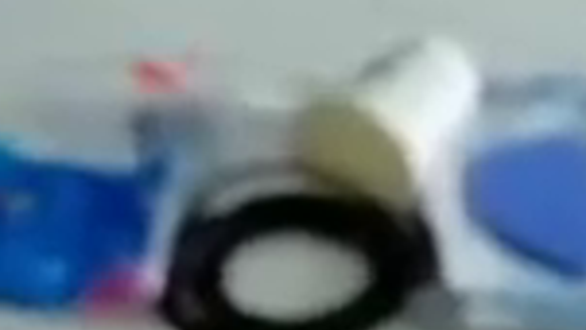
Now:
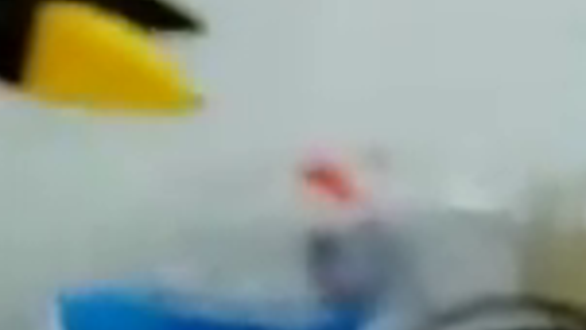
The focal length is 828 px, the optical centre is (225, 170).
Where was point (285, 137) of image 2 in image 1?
[123, 44]
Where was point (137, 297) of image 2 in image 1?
out of view
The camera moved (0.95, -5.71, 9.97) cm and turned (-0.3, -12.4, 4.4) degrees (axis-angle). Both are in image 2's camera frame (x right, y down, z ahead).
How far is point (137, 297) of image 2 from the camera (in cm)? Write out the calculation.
In image 1: out of view, so can't triangulate
Depth ≈ 30.9 cm
